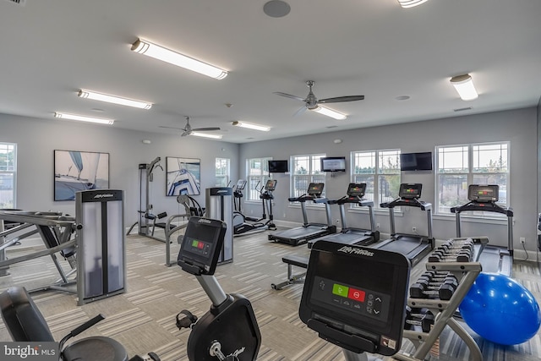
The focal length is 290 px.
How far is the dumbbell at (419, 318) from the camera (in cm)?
243.0
